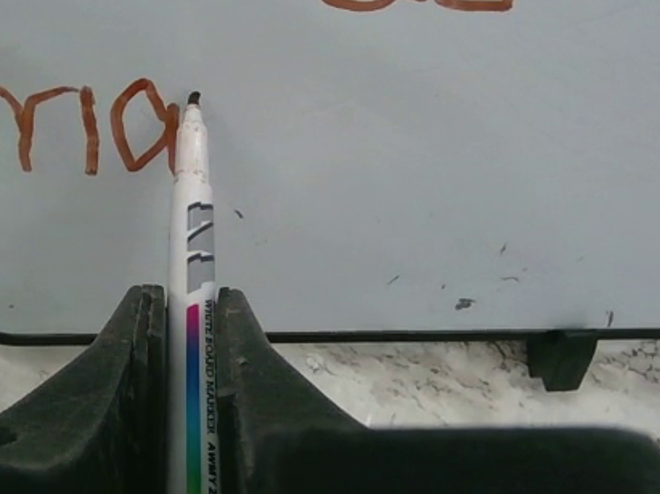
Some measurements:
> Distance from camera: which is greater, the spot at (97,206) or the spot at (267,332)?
the spot at (267,332)
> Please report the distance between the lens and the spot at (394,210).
22.7 cm
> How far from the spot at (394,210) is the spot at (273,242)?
4.0 cm
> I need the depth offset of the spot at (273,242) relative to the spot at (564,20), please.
3.7 cm
